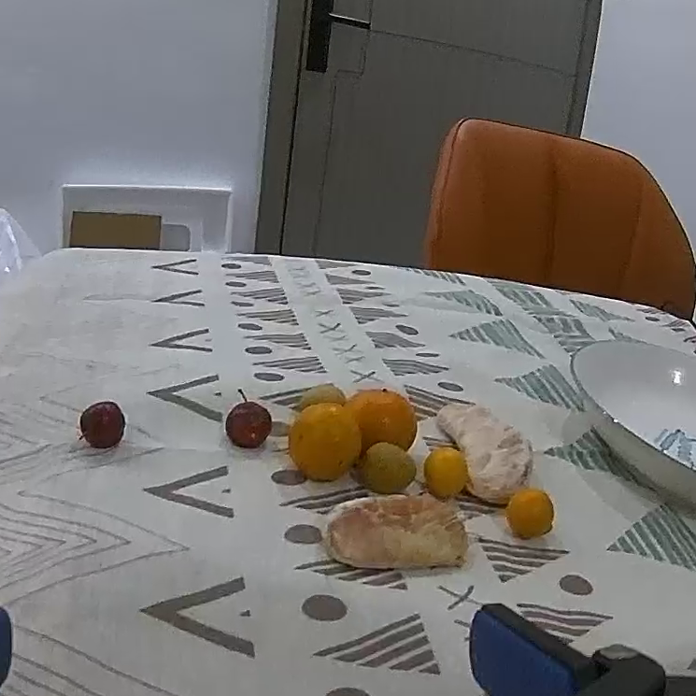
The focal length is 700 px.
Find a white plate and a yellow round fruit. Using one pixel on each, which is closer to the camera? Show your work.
White plate: pixel (689, 425), depth: about 44.1 cm
Yellow round fruit: pixel (326, 433), depth: about 34.6 cm
Compare the depths: 34.6 < 44.1
Answer: yellow round fruit
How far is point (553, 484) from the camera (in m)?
0.370
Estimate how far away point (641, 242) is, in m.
0.906
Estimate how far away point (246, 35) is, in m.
1.552
